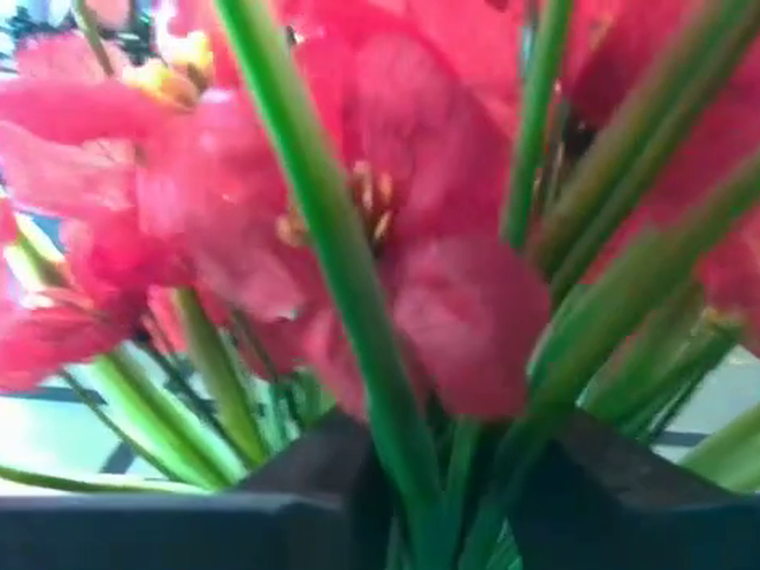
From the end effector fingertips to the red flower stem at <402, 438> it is 4 cm.
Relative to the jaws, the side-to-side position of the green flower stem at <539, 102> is 1 cm to the right.
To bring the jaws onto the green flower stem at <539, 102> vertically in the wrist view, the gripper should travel 6 cm up.
